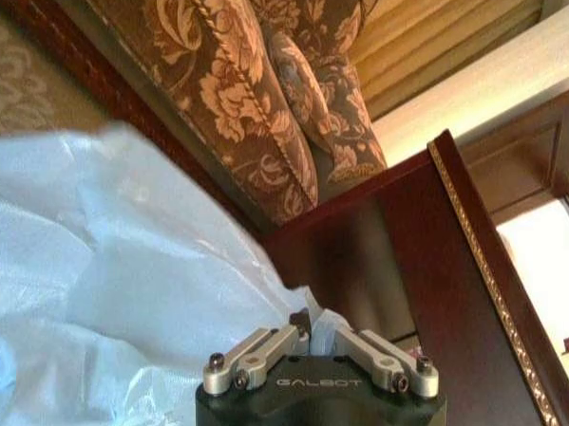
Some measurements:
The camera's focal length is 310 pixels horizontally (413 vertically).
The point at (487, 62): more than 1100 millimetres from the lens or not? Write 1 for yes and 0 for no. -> 1
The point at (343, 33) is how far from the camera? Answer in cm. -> ~154.2 centimetres
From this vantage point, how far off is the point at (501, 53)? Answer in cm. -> ~229.9 centimetres
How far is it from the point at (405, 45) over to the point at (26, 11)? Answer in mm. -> ~2842 millimetres
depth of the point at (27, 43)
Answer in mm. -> ~755 millimetres
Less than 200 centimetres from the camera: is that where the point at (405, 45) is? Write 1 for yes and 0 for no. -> 0
